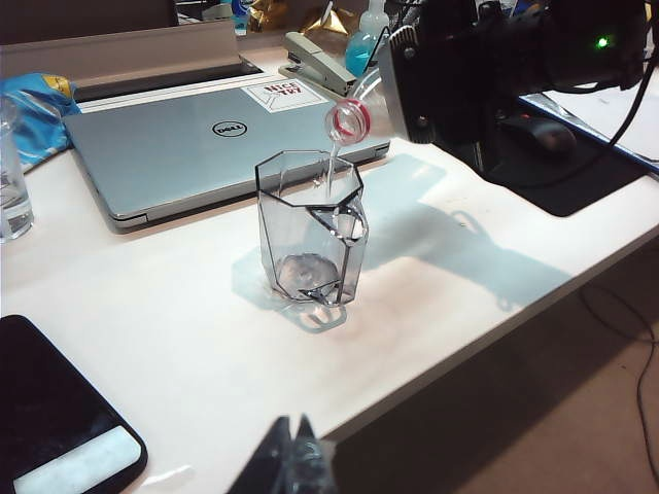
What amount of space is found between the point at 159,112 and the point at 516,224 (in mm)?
440

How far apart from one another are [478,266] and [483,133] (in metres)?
0.131

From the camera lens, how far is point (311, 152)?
0.371 m

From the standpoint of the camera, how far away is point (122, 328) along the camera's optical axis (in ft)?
1.153

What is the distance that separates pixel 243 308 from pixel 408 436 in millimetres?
883

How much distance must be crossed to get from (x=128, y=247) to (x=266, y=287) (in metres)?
0.133

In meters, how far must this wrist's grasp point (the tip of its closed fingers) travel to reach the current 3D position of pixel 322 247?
0.239

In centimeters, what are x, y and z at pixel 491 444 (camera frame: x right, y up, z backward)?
(36.6, -46.8, -112.2)

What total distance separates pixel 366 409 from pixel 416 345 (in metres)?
0.069

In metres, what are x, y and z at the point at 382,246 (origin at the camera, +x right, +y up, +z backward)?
(0.042, 0.002, -0.446)

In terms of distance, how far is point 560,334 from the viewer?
1.403 metres

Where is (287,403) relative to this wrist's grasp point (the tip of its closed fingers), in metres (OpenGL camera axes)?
(-0.025, -0.067, -0.219)

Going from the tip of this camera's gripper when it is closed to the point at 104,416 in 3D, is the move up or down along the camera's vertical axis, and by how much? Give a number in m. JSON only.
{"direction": "down", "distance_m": 0.065}

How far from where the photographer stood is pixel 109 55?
2.259 ft

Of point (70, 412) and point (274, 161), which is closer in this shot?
point (70, 412)

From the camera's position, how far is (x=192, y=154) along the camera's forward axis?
0.507m

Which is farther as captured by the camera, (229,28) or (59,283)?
(229,28)

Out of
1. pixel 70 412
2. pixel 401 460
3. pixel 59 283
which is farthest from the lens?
pixel 401 460

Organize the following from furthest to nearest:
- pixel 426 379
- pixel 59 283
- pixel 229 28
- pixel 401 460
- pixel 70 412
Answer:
pixel 401 460 > pixel 229 28 > pixel 59 283 > pixel 426 379 > pixel 70 412

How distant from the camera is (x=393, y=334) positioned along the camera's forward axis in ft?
1.198

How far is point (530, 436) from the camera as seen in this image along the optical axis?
1143mm

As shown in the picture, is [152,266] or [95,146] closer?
[152,266]

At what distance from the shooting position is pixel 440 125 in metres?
0.347

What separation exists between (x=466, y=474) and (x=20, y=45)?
45.21 inches

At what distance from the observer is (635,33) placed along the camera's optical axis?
27.5 centimetres

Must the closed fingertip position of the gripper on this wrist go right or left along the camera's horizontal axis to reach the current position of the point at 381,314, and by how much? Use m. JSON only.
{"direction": "right", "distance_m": 0.044}

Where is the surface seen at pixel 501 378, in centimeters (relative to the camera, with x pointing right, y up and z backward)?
(44.3, -35.2, -127.0)
